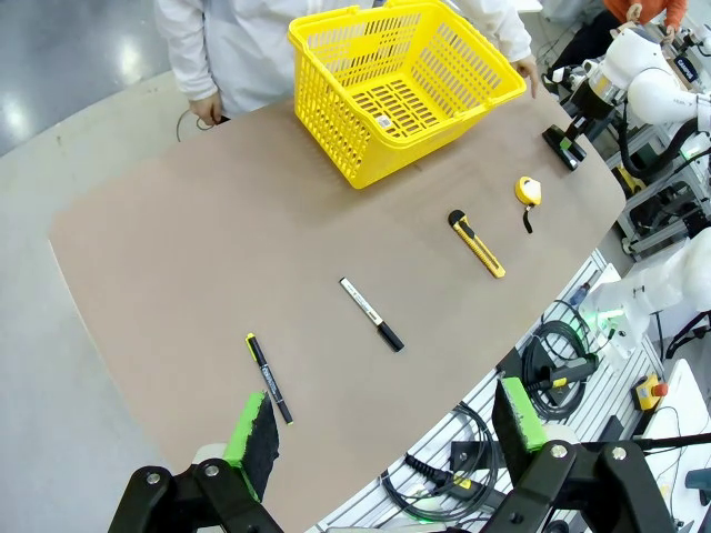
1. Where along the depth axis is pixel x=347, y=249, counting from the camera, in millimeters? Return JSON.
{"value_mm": 619}
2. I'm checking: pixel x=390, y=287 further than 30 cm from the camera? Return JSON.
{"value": true}
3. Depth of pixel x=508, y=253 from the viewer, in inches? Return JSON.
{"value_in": 28.1}
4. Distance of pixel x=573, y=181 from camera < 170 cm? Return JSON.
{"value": true}
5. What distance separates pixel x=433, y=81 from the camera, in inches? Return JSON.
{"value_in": 29.1}
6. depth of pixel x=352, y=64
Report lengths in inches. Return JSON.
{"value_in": 25.9}
